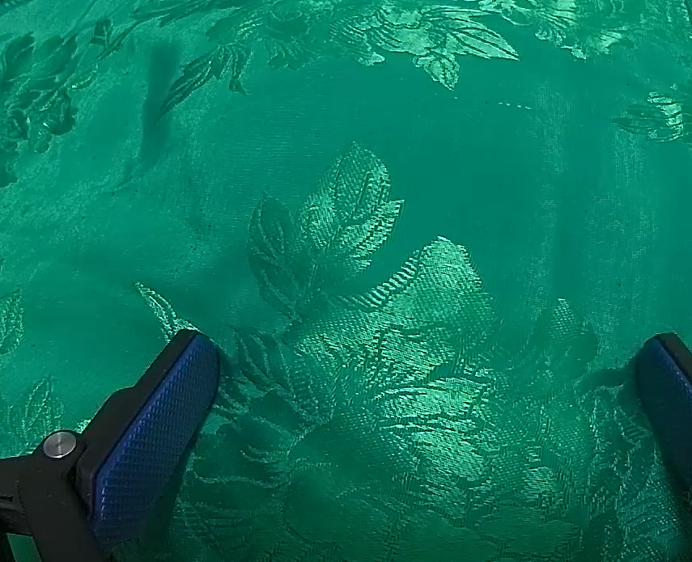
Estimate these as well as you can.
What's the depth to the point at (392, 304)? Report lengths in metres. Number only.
0.114
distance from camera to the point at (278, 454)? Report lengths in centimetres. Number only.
10.2
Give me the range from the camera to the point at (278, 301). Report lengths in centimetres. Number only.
11.8
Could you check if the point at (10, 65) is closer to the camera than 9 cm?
No.
